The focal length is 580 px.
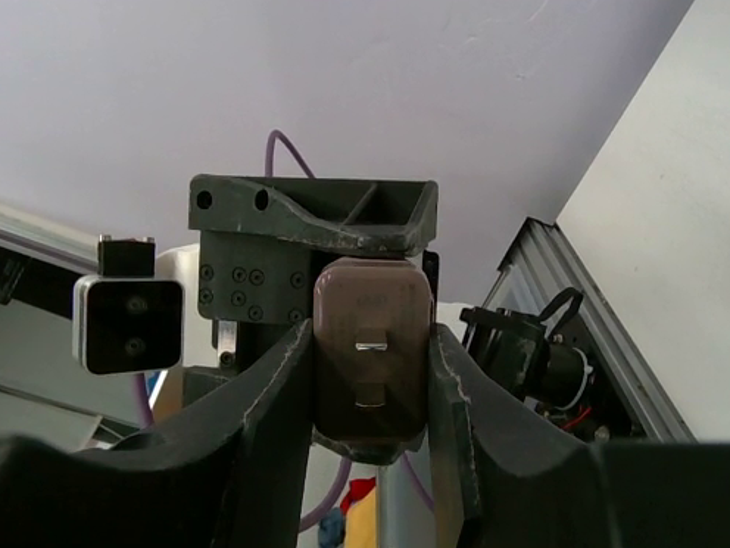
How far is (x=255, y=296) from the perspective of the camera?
0.24 metres

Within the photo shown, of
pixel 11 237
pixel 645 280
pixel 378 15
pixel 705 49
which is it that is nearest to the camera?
pixel 645 280

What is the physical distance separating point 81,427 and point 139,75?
2939 millimetres

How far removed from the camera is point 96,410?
325.1 centimetres

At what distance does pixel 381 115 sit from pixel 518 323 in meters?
0.37

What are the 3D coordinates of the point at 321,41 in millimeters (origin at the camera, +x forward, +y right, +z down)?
(727, -54, -292)

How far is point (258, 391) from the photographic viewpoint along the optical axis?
98mm

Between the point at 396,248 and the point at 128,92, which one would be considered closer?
the point at 396,248

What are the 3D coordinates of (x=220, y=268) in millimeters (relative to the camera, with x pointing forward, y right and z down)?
(243, -60, -2)

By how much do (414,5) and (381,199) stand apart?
1.865 ft

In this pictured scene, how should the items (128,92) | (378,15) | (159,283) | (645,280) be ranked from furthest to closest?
(128,92) > (378,15) > (645,280) > (159,283)

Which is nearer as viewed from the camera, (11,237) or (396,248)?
(396,248)

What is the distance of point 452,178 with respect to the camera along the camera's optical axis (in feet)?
2.68

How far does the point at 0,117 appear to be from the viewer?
2.576ft

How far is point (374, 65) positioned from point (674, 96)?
361 millimetres

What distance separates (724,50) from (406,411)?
2.001ft

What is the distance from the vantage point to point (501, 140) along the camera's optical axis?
786 millimetres

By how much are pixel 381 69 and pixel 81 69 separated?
0.38 meters

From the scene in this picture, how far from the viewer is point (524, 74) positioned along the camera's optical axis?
74.0 cm

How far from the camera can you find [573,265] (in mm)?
695

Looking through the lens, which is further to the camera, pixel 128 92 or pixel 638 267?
pixel 128 92

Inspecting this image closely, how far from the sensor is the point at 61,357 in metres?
3.35

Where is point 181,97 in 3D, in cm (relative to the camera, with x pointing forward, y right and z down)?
(76.6, -23.9, -23.1)
